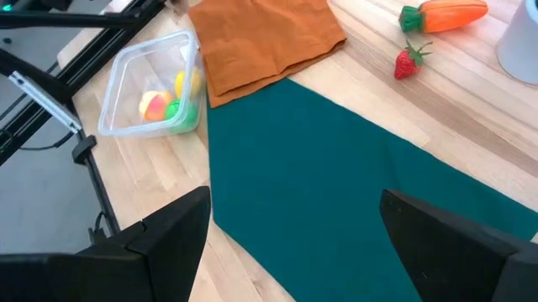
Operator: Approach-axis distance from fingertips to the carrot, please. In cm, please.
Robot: 27.2
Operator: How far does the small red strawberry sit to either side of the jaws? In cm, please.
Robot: right 16.2
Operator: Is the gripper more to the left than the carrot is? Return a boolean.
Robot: True
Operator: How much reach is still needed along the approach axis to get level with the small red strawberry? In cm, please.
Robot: 25.2
